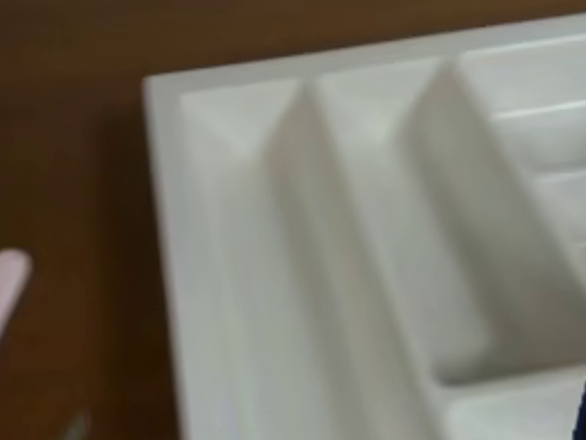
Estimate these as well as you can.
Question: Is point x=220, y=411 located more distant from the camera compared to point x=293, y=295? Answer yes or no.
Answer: No

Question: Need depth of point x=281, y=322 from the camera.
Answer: That's 36.8 centimetres.

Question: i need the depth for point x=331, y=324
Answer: 36.8 centimetres.

